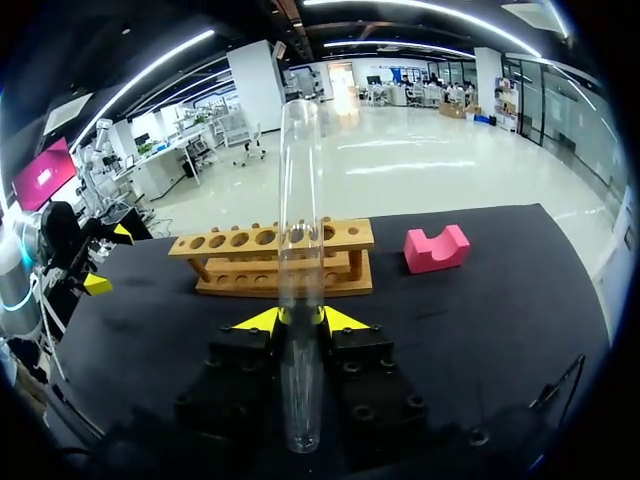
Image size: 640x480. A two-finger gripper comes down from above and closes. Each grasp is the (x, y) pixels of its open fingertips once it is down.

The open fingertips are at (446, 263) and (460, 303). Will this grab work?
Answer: No

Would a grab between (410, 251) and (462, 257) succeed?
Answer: No

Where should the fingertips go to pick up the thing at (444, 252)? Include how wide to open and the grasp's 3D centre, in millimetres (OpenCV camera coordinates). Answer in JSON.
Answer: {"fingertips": [[427, 235], [447, 276]], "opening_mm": 77, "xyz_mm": [172, 29, 241]}

